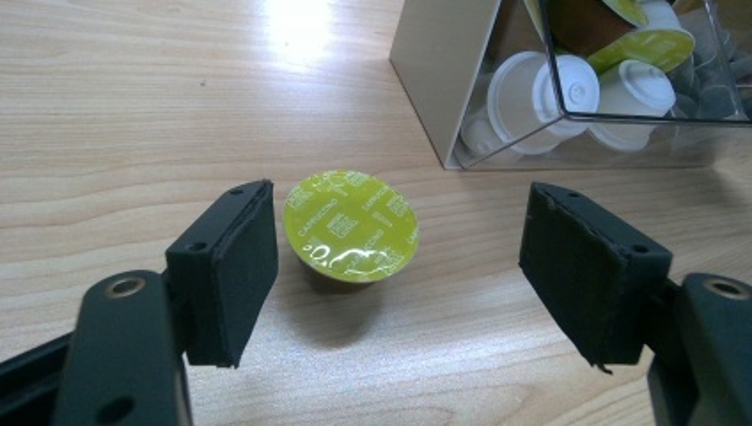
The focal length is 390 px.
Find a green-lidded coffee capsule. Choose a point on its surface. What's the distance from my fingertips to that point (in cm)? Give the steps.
Where the fingertips would meet: at (393, 196), depth ≈ 10.8 cm
Green-lidded coffee capsule: at (352, 224), depth ≈ 14.7 cm
Forward = object depth − fingertip depth = 14.7 − 10.8 = 3.9 cm
Right of the fingertips ≈ -1.4 cm
Down from the fingertips ≈ 0.9 cm
Straight-line distance = √(forward² + right² + down²) = √(3.9² + (-1.4)² + 0.9²) = 4.2 cm
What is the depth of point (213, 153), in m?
0.200
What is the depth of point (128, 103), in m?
0.208
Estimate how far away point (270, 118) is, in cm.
22.8
